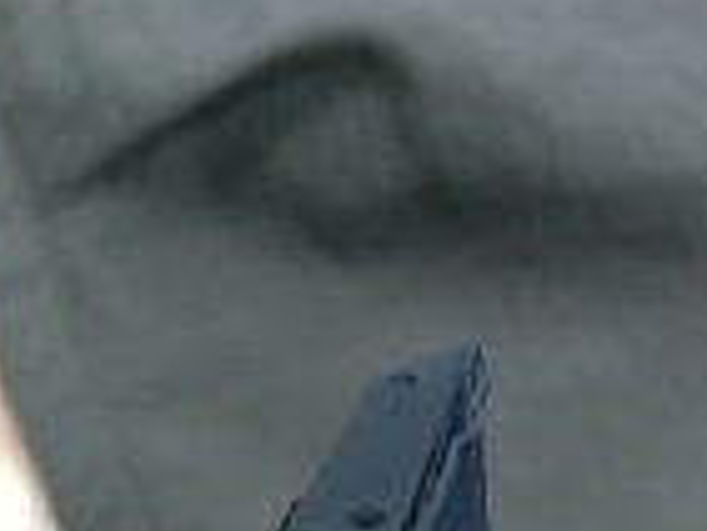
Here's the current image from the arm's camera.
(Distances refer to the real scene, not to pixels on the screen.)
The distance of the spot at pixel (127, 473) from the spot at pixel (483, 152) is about 8 cm.
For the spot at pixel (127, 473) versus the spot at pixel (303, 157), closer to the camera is the spot at pixel (127, 473).
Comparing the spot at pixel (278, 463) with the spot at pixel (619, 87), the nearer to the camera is the spot at pixel (278, 463).
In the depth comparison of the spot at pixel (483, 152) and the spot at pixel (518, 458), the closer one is the spot at pixel (518, 458).
